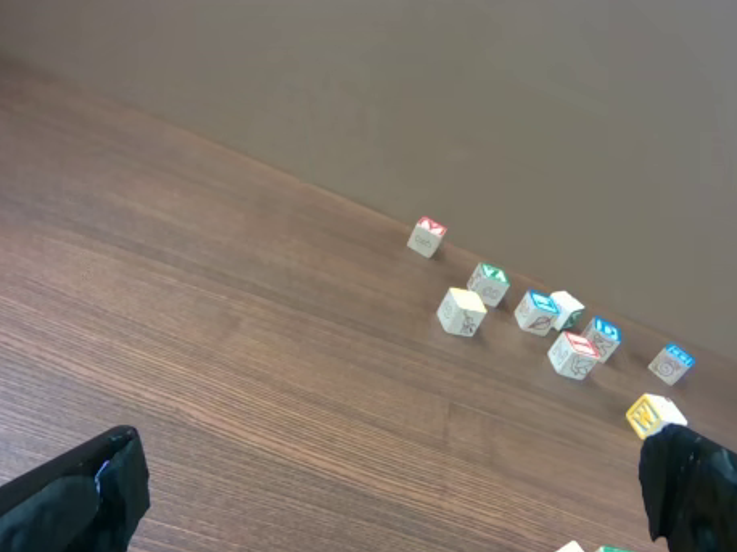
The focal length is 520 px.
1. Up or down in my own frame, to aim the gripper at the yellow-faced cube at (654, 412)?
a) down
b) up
a) down
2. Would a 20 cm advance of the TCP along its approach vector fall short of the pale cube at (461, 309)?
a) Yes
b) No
a) Yes
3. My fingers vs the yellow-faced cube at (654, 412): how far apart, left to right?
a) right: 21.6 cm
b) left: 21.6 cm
a) right: 21.6 cm
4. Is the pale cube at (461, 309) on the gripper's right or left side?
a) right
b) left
a) right
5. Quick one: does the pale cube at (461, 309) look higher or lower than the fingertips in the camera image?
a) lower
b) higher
b) higher
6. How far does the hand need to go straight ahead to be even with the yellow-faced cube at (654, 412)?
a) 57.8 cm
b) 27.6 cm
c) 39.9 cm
b) 27.6 cm
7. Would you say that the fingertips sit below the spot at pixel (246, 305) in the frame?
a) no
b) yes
b) yes
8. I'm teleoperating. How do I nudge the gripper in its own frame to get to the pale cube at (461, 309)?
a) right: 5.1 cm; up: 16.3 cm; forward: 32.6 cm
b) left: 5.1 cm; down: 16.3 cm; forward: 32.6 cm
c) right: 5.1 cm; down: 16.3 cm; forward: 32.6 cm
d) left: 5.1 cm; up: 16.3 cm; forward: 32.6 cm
c) right: 5.1 cm; down: 16.3 cm; forward: 32.6 cm
